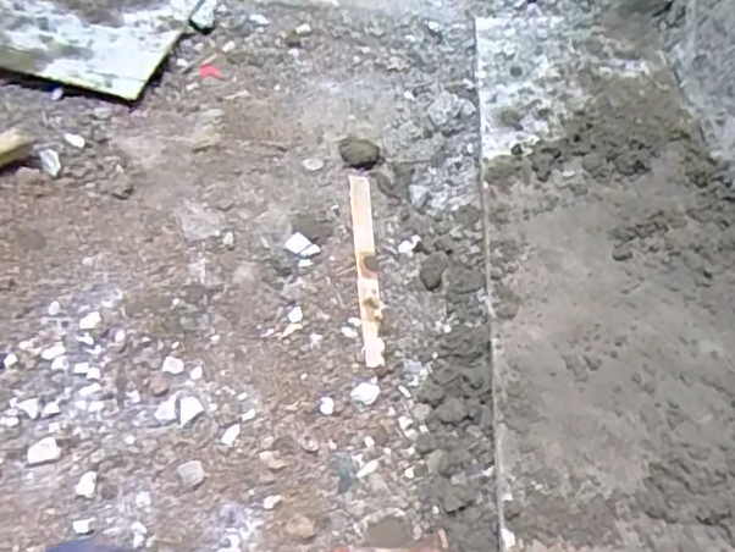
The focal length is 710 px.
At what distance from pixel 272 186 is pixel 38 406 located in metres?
0.41

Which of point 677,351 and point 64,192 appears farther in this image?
point 64,192

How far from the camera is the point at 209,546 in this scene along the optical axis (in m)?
0.68

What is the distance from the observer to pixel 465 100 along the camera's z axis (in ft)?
3.70

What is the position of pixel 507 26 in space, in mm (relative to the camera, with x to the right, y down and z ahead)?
(245, -438, 1239)

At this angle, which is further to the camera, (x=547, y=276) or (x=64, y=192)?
(x=64, y=192)

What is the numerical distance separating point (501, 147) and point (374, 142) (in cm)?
19.4

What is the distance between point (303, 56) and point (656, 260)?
2.219ft

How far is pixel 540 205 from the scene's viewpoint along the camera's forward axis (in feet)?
3.02

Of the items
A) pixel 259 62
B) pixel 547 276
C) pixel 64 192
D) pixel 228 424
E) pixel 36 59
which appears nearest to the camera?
pixel 228 424

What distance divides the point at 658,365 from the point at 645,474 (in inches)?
5.16

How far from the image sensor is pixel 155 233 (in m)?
0.91

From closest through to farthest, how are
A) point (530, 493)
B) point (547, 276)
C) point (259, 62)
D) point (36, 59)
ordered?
point (530, 493) → point (547, 276) → point (36, 59) → point (259, 62)

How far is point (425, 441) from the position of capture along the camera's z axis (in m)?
0.75

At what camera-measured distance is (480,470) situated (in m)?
0.71

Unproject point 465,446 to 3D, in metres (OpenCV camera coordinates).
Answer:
(0.102, 0.178, 0.737)

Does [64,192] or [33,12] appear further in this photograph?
[33,12]

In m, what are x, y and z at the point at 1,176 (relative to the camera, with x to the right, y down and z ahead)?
(-0.478, -0.130, 0.925)

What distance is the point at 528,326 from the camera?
79.2 centimetres

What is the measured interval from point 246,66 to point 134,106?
204 millimetres

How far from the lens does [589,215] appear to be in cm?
90.0

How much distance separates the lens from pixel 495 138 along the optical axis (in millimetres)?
1020

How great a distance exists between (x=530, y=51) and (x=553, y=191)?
350 mm
